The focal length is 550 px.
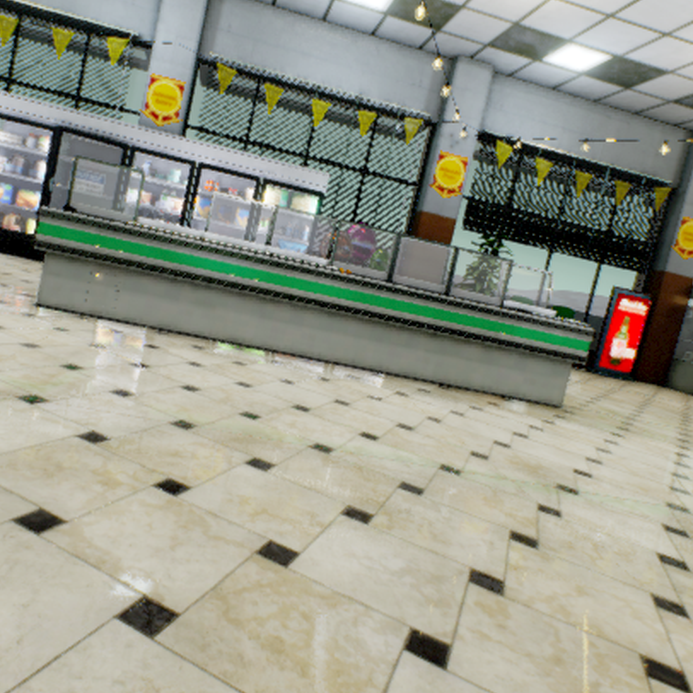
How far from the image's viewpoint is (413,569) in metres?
1.65

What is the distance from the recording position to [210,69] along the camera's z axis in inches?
363

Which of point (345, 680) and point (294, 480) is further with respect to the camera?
point (294, 480)

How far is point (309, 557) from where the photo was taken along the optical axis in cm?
155

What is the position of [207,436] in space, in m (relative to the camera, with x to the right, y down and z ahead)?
(-0.59, 0.37, 2.28)

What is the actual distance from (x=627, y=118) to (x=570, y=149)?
4.21 ft

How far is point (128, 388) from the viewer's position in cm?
265

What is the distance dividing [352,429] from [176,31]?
8.30 m

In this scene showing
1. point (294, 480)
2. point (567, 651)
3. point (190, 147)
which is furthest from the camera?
point (190, 147)

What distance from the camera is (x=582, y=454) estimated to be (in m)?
3.70

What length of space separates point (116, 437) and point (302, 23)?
9.23 metres

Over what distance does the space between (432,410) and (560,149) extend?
859 centimetres

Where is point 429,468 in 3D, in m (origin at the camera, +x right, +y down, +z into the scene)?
(0.37, 0.55, 2.61)

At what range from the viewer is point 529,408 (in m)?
5.01

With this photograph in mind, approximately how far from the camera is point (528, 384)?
5.34 metres

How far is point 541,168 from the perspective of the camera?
33.7ft

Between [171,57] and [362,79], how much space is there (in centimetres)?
331

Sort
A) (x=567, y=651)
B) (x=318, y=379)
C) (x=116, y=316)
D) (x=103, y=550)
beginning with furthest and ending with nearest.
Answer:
1. (x=116, y=316)
2. (x=318, y=379)
3. (x=567, y=651)
4. (x=103, y=550)

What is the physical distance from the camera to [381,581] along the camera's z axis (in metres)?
1.53

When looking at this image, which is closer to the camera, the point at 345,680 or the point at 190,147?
the point at 345,680

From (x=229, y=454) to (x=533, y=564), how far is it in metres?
1.12

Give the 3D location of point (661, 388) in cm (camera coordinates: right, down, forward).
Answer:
(598, 75, 1124)

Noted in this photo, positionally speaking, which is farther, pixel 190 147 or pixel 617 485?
pixel 190 147
